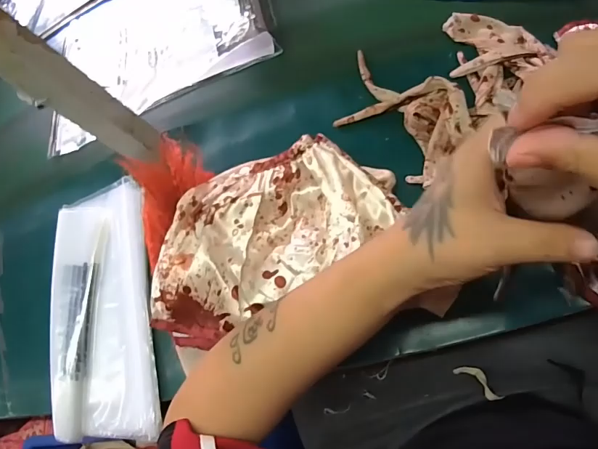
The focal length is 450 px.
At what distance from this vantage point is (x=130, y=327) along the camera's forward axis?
20.44 inches

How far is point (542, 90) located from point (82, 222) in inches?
23.07

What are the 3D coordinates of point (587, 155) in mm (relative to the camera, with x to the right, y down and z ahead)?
(105, -29, 140)

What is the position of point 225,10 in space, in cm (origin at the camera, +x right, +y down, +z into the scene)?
(-11.2, -31.9, 60.5)

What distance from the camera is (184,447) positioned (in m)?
0.29

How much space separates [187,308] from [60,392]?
10.98 inches

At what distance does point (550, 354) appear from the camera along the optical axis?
0.46 m

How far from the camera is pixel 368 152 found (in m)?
0.50

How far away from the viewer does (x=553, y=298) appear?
38.9cm

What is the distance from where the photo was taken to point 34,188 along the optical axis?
2.171 ft

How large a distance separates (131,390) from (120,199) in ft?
0.82

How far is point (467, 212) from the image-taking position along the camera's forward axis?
223 mm

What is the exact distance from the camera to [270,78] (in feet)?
1.91

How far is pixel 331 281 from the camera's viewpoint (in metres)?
0.28

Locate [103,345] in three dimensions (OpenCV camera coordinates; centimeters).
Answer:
(-26.3, 15.2, 54.0)

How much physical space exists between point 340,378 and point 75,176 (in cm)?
49.8

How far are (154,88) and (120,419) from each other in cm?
47.2
